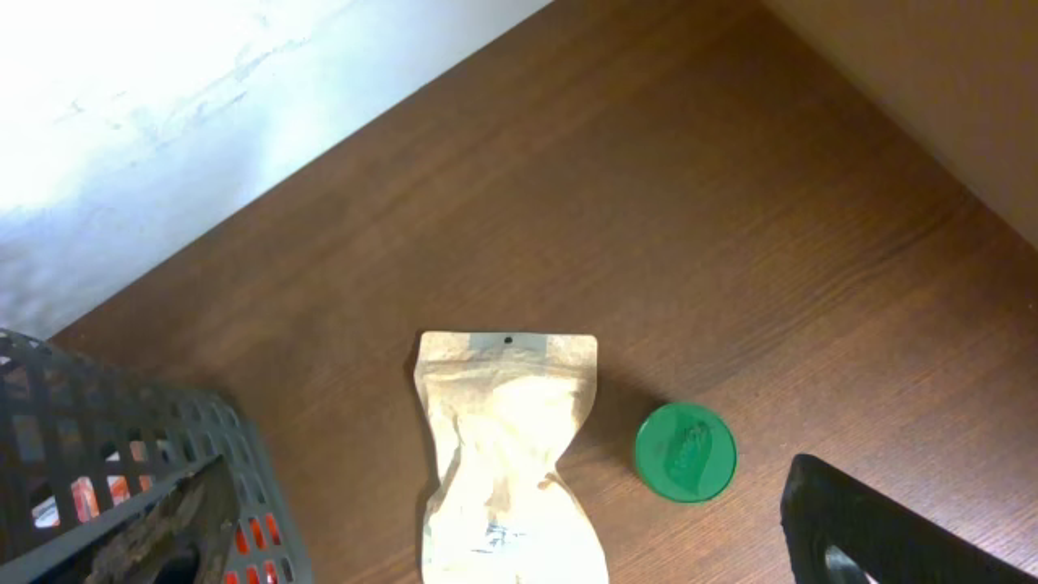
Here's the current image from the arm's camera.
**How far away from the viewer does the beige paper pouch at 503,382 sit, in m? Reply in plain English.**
The beige paper pouch at 503,382 is at a depth of 0.431 meters.

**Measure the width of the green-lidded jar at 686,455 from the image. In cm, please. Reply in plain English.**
In reality, the green-lidded jar at 686,455 is 6.3 centimeters wide.

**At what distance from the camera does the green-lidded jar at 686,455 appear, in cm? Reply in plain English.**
The camera is separated from the green-lidded jar at 686,455 by 34.7 centimeters.

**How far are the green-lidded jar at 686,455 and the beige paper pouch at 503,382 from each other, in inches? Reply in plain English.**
The Euclidean distance from the green-lidded jar at 686,455 to the beige paper pouch at 503,382 measures 6.0 inches.

